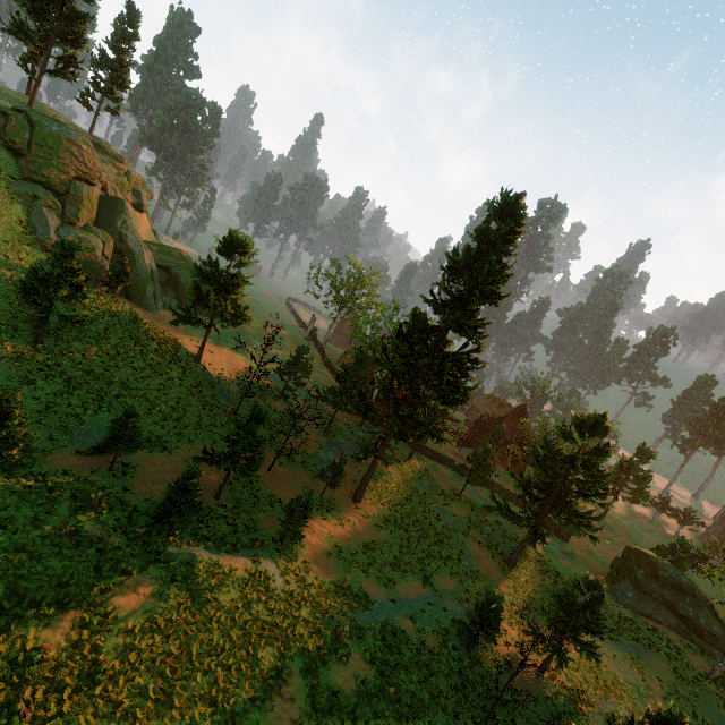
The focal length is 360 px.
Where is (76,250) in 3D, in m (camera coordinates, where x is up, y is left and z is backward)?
(5.90, 15.12, -19.16)

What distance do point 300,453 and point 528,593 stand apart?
20040 mm

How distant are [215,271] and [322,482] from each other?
1880 centimetres

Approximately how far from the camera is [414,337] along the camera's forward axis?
24.4m

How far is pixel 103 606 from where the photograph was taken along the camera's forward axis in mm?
11633

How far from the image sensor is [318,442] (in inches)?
1291

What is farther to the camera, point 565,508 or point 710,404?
point 710,404

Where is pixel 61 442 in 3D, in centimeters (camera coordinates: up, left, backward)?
(-395, 1488, -1794)

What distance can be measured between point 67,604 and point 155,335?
75.6ft

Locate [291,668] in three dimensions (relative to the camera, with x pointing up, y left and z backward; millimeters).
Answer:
(-11623, 2686, -13750)

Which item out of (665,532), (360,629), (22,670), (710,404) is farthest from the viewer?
(710,404)

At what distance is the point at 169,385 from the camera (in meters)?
26.2

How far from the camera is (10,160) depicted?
27.1 m

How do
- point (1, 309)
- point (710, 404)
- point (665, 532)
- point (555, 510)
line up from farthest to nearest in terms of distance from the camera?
point (710, 404)
point (665, 532)
point (555, 510)
point (1, 309)

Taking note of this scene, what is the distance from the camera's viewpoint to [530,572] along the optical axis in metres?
29.0

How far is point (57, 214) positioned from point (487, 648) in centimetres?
4227

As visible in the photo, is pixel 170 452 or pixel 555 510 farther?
pixel 555 510

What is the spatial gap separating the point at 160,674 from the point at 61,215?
33149 mm

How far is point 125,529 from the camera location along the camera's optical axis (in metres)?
15.2

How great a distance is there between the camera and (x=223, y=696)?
1159 centimetres

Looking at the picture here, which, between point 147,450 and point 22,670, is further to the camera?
point 147,450

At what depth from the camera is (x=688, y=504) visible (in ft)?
228

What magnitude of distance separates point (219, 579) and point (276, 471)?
11.8 metres
